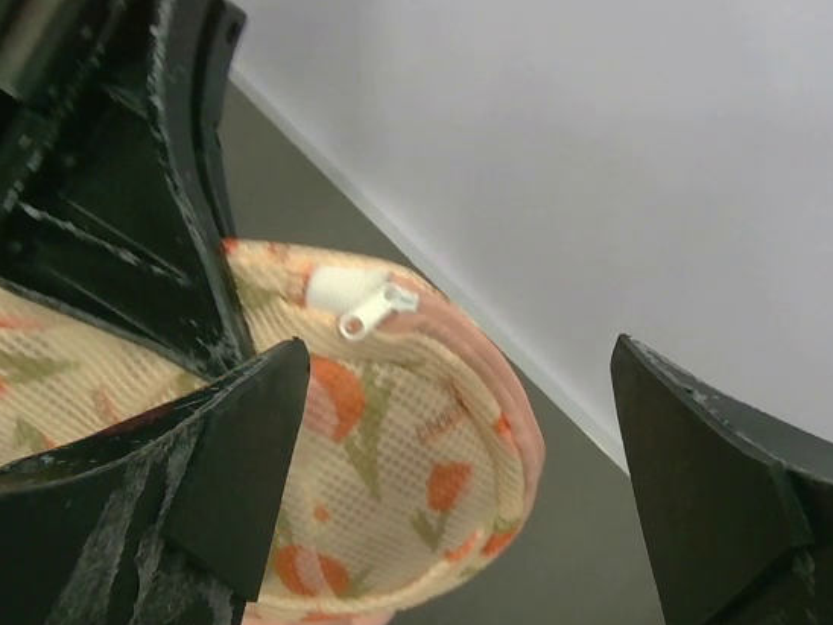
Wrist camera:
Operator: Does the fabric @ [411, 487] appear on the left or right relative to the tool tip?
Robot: left
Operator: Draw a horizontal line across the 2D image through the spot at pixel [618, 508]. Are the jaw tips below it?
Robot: no
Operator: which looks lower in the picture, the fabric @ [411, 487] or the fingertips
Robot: the fabric @ [411, 487]
